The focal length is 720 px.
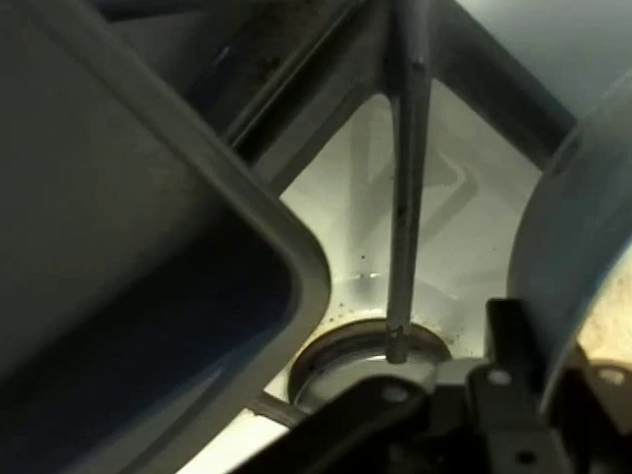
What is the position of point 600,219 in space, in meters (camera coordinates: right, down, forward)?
(0.051, -0.003, 0.125)

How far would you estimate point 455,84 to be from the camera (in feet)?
0.694

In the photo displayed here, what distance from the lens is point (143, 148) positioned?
0.617 ft

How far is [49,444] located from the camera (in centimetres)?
18.5

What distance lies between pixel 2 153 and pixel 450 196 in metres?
0.135

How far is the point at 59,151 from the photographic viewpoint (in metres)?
0.190

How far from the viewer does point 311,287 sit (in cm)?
15.6

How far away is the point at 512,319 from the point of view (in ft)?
0.488

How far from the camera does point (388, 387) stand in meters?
0.119

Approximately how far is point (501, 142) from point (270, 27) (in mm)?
84

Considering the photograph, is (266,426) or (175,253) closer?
(175,253)

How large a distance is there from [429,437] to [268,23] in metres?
0.124

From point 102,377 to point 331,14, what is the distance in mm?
111

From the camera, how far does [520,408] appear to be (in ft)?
0.366

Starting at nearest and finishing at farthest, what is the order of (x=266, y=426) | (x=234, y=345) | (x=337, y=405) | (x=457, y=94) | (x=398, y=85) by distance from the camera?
(x=337, y=405) → (x=234, y=345) → (x=398, y=85) → (x=457, y=94) → (x=266, y=426)

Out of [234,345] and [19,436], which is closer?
[234,345]

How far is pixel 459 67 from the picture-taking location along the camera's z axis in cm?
20.7

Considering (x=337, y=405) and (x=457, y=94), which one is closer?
(x=337, y=405)

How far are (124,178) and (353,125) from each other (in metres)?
0.069

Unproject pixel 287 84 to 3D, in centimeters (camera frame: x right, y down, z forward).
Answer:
(-0.8, -4.3, 20.9)

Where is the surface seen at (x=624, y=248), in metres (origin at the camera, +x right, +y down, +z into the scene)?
(0.051, 0.002, 0.114)

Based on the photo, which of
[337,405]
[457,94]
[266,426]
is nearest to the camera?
[337,405]
